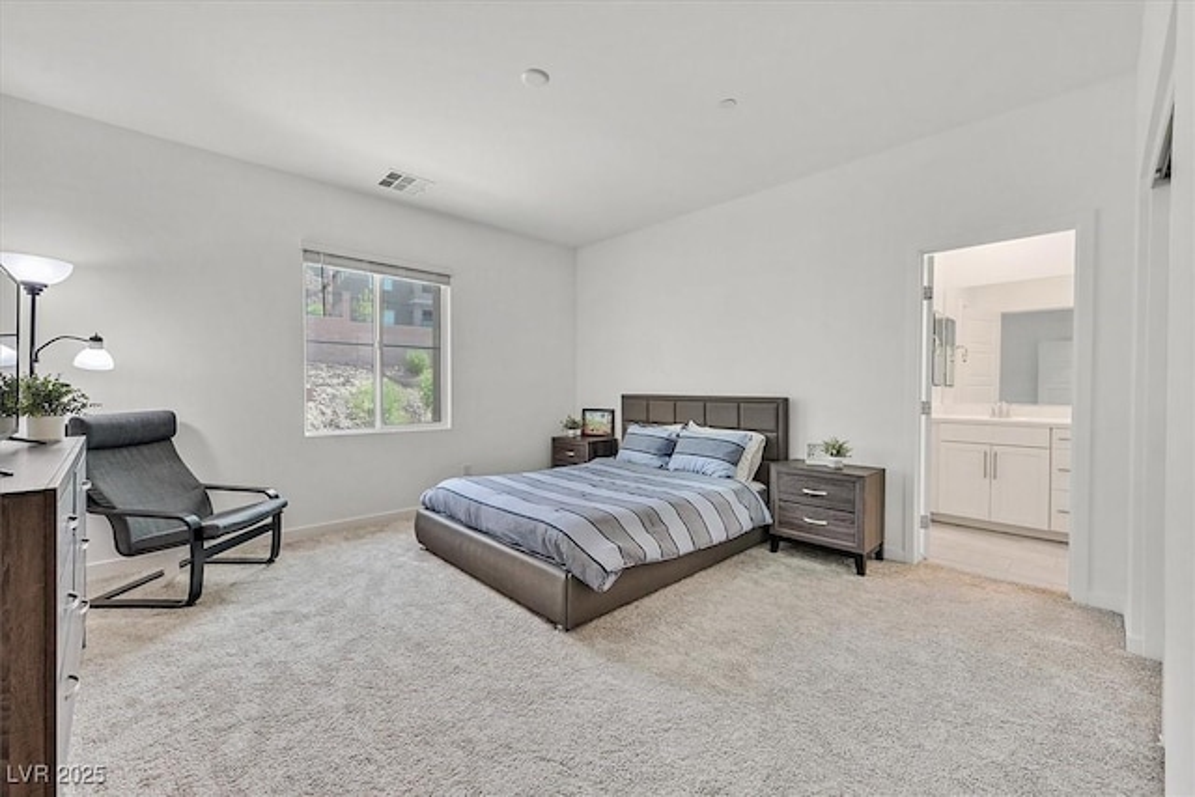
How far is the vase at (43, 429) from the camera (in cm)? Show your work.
Edges: (25, 429), (65, 429)
Physical size ~ 16.3 cm
Apparent size = 65 - 25 = 40 px
Focal length ~ 510 px
Distance = focal length * physical size / apparent size = 510 * 16.3 / 40 = 207.8 cm
